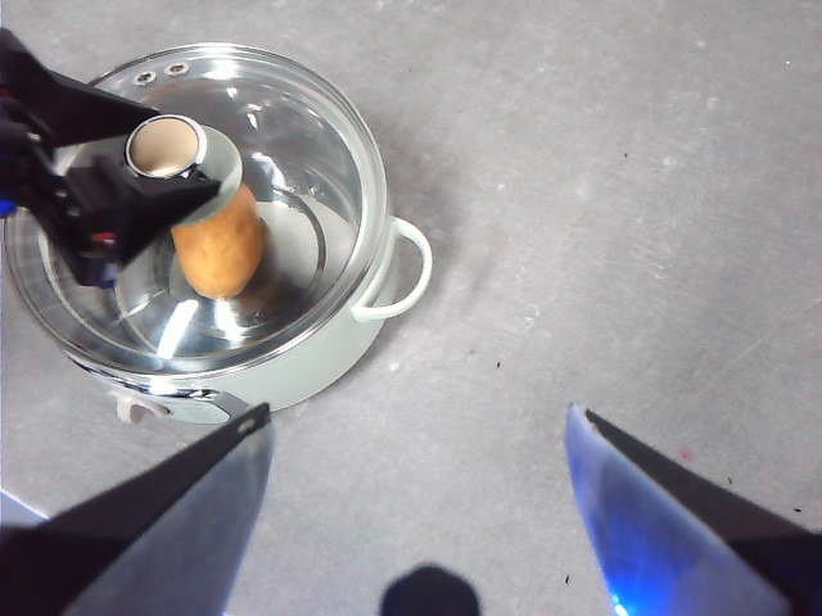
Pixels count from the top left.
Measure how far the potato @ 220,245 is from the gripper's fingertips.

roughly 301 millimetres

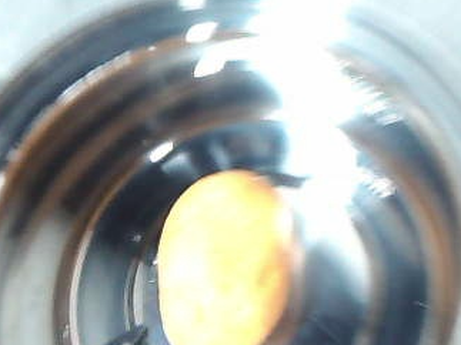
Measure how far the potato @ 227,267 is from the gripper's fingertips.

roughly 138 millimetres

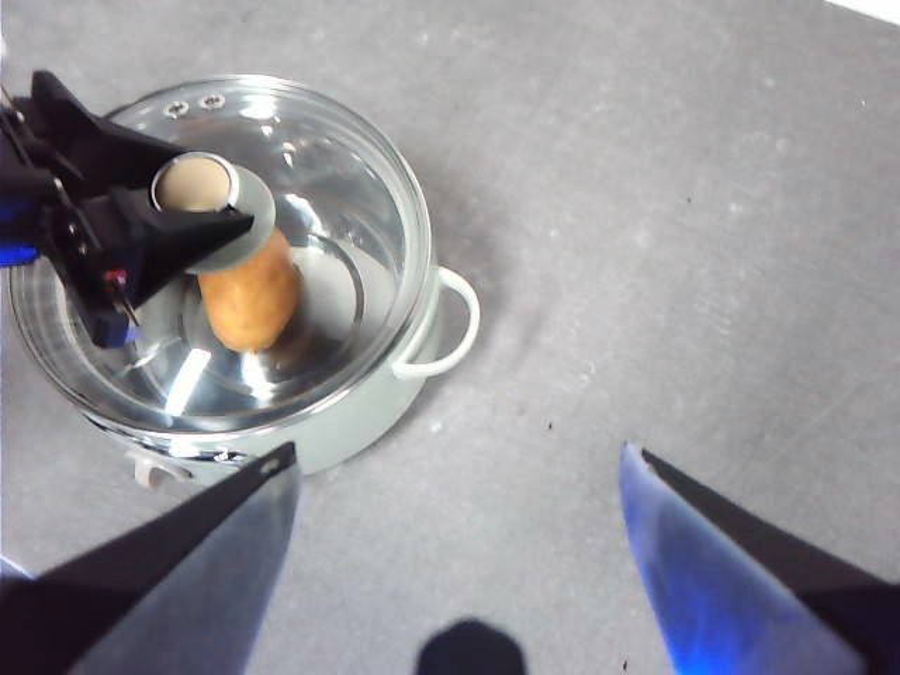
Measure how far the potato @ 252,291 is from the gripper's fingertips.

roughly 301 millimetres

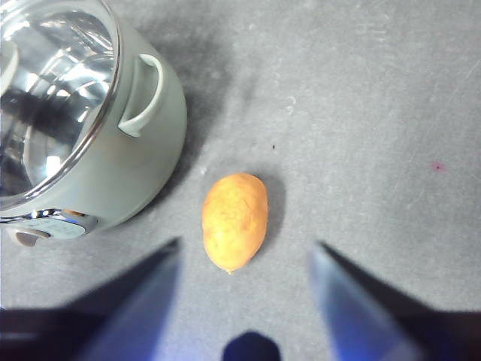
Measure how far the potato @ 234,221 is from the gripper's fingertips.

roughly 168 millimetres

